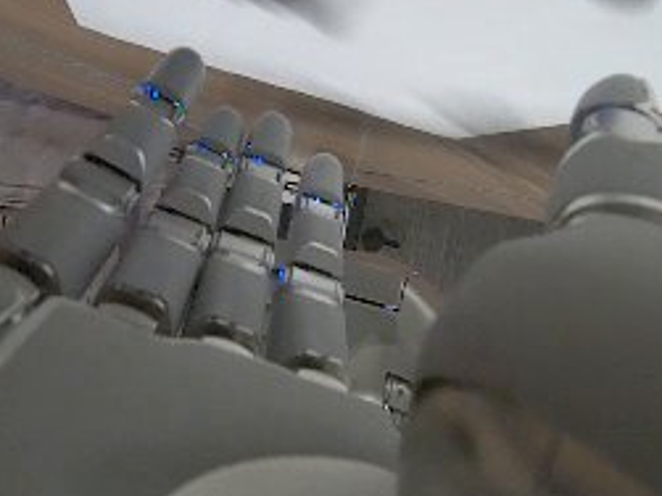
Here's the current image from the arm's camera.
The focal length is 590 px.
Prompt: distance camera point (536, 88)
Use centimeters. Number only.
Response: 21.7

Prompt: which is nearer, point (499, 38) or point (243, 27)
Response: point (499, 38)

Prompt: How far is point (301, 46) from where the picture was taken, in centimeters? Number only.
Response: 23.6

